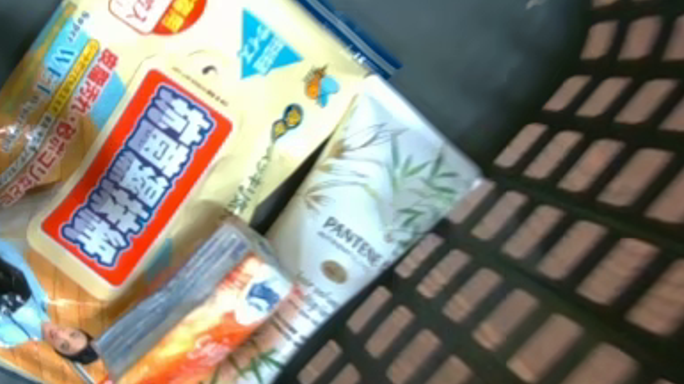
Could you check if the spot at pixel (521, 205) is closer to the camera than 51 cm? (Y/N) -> Y
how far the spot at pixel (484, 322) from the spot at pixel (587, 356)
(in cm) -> 5 cm
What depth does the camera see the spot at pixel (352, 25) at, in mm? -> 276 mm
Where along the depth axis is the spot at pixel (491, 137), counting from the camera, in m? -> 0.31 m
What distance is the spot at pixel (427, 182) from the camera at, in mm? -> 279 mm
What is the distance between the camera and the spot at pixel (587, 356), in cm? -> 19 cm
